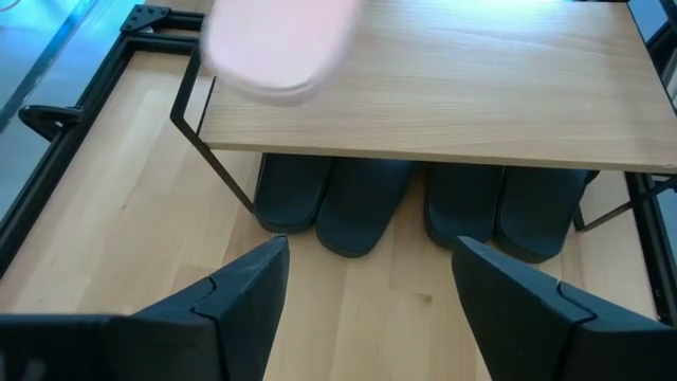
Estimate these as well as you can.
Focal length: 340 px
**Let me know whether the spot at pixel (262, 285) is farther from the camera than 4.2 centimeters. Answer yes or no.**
Yes.

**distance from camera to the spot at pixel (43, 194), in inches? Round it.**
About 16 inches.

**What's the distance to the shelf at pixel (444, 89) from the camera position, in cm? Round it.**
About 30 centimeters.

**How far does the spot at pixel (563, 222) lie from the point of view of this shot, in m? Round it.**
About 0.36 meters.

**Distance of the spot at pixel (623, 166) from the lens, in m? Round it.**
About 0.27 meters.

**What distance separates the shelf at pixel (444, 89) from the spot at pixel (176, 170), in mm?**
About 340 millimeters.

